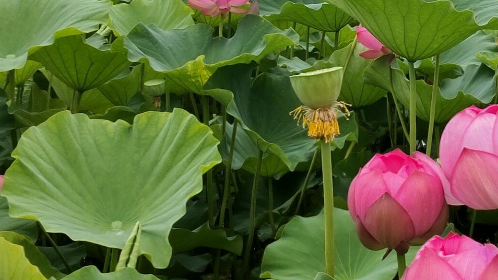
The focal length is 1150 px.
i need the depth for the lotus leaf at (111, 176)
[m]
1.85 m
